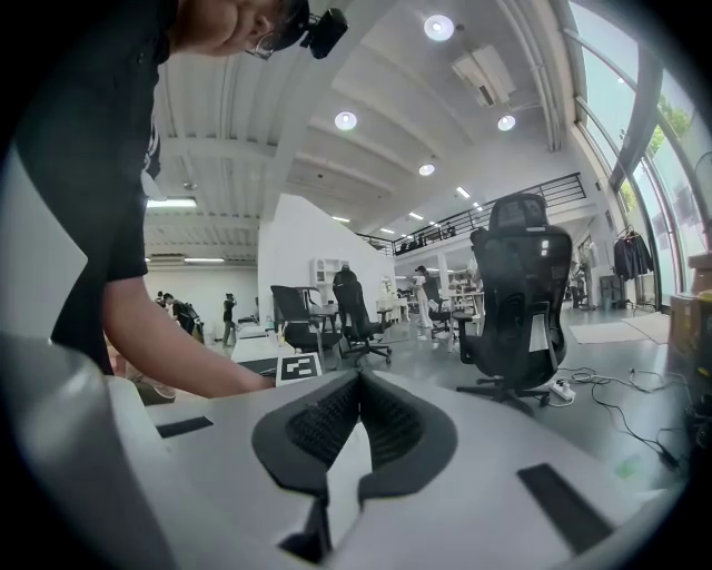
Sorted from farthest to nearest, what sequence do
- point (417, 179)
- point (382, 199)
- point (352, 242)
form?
point (382, 199)
point (417, 179)
point (352, 242)

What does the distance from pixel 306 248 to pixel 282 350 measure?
11.025 feet

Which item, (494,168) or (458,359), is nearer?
(458,359)

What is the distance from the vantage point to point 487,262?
2.093ft

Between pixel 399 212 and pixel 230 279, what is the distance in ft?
23.78

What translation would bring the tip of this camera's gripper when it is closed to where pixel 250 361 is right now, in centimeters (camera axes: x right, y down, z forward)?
(-70.2, 42.6, 84.7)

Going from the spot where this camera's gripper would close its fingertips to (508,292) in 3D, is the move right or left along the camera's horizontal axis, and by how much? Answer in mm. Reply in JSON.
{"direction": "right", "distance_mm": 679}

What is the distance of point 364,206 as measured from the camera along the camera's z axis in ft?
26.35

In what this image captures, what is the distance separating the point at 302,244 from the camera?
4.02 m

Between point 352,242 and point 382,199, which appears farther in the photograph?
point 382,199

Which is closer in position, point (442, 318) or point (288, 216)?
point (442, 318)

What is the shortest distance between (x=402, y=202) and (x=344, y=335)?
7.11m

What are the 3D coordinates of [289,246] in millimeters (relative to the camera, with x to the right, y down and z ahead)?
(-1645, -994, 3811)

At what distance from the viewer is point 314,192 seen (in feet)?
20.54

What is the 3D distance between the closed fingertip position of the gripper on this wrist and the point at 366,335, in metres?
2.01

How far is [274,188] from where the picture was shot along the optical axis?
205.5cm

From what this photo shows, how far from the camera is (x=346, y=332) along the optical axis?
83.51 inches

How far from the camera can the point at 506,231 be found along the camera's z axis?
580 millimetres

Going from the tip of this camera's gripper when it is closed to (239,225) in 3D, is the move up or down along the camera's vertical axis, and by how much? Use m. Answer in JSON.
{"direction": "up", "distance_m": 1.349}

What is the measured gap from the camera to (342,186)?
21.348 ft

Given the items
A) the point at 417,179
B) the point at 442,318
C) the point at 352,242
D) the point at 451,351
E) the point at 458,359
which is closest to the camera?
the point at 458,359

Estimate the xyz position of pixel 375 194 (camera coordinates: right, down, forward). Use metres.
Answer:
(0.778, -4.408, 7.323)

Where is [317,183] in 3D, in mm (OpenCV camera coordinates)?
(-1650, -4211, 6051)

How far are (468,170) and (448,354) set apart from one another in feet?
21.98

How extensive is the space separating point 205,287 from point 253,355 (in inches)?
192.93

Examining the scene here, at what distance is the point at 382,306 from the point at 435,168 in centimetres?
610.7

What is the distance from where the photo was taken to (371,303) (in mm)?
5009
